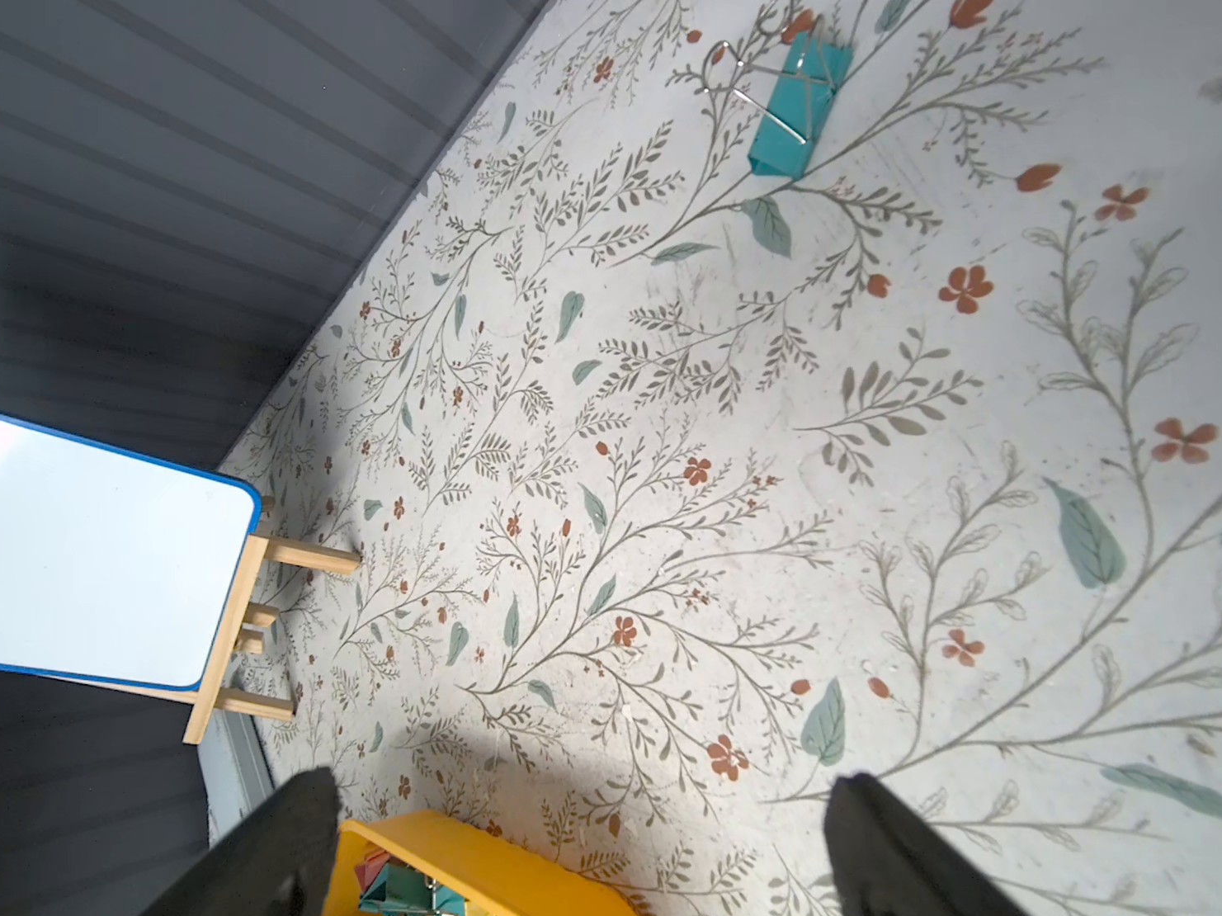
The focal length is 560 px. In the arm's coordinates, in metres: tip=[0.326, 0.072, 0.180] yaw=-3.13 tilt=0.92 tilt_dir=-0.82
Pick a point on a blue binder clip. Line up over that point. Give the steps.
Blue binder clip: pixel (812, 73)
Where the gripper would land: (871, 680)
Offset right in the image ≈ -0.003 m
Offset up in the image ≈ 0.244 m
Image right, in the arm's axes = (cos(yaw), sin(yaw)) = (cos(-3.13), sin(-3.13)) = (-1.000, -0.012)
Image up, in the arm's axes = (-sin(yaw), cos(yaw)) = (0.012, -1.000)
Move = offset right · image right + offset up · image up = -0.003 · (-1.000, -0.012) + 0.244 · (0.012, -1.000) = (0.006, -0.244) m
Goal = tip + move = (0.326, 0.072) + (0.006, -0.244) = (0.332, -0.172) m
Distance to move = √(0.006² + (-0.244)²) = 0.244 m
Lined up already (within 0.02 m)? 0.244 ≥ 0.02, so no
